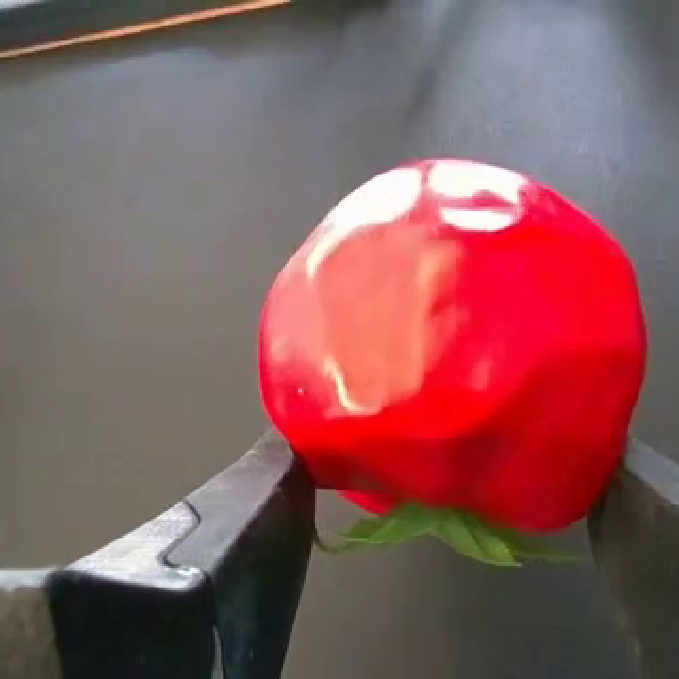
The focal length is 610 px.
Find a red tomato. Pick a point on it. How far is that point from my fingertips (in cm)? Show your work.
Where the fingertips would meet: at (458, 453), depth ≈ 11.0 cm
Red tomato: at (453, 338), depth ≈ 7.6 cm
Forward = object depth - fingertip depth = 7.6 - 11.0 = -3.4 cm
Right of the fingertips ≈ -0.4 cm
Down from the fingertips ≈ -2.0 cm
Distance = sqrt(forward^2 + right^2 + down^2) = sqrt((-3.4)^2 + (-0.4)^2 + (-2.0)^2) = 4.0 cm
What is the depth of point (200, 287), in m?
0.209
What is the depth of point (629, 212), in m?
0.194
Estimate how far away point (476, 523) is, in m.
0.092
